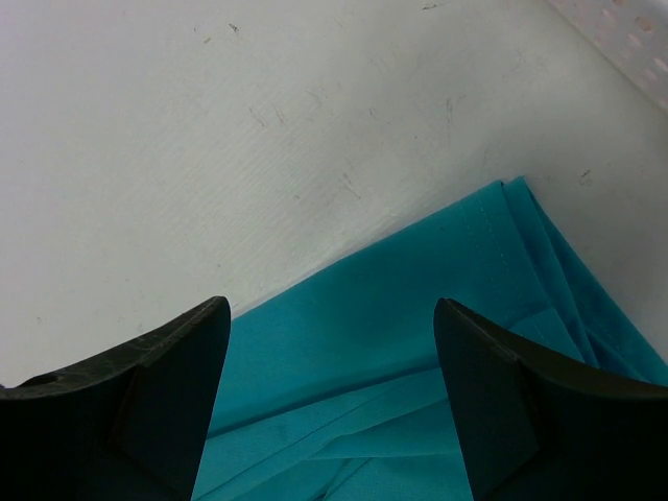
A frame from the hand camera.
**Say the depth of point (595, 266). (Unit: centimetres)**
Approximately 17.0 cm

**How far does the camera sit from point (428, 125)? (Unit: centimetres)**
Approximately 19.0 cm

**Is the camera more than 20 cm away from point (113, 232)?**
Yes

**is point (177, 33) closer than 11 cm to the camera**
No

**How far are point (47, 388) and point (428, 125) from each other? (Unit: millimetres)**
Approximately 173 mm

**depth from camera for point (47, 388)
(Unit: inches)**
Approximately 2.7 in

